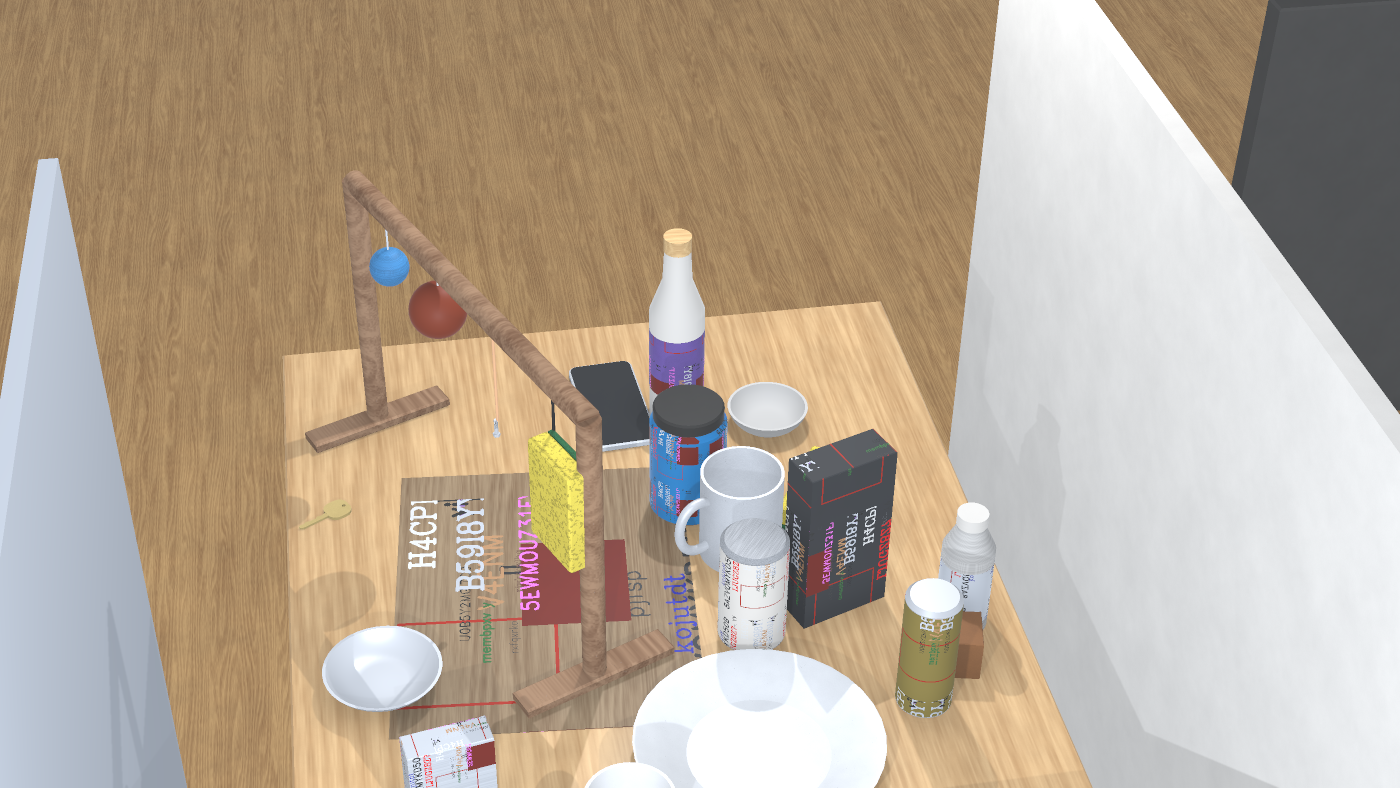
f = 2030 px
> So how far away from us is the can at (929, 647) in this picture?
Roughly 1.82 meters from the viewpoint.
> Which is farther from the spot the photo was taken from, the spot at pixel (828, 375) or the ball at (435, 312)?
Probably the spot at pixel (828, 375).
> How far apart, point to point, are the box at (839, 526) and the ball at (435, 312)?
0.43 meters or so.
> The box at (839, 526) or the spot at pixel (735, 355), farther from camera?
Farther: the spot at pixel (735, 355)
